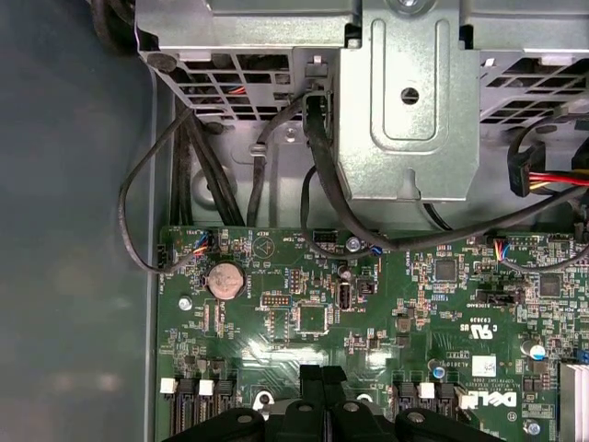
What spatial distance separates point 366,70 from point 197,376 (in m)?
0.18

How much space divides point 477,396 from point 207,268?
167mm

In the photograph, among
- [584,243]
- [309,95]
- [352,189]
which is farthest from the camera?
[584,243]

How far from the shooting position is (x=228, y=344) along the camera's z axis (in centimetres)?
20.6

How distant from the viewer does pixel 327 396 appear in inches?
4.65

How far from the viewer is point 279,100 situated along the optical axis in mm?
181

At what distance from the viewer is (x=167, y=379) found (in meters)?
0.19

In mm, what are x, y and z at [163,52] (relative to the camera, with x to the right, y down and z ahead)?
(-48, -64, 133)

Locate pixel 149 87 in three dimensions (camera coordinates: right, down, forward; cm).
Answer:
(-7.8, -7.5, 19.7)

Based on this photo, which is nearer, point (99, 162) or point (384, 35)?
point (384, 35)

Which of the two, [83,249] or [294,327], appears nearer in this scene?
[83,249]

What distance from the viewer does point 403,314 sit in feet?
0.67

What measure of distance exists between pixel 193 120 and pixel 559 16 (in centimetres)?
17.1

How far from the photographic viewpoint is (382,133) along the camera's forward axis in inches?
4.88

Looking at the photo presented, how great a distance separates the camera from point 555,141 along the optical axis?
0.710 feet

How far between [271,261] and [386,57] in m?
0.12

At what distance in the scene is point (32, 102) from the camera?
115mm

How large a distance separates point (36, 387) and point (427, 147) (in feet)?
0.50

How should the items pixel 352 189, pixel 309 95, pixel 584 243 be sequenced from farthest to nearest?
pixel 584 243, pixel 309 95, pixel 352 189

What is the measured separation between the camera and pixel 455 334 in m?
0.20

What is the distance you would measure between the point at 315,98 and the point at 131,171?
98mm

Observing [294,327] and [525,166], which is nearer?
[525,166]

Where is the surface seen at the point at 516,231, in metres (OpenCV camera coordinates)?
(0.132, 0.003, 0.213)
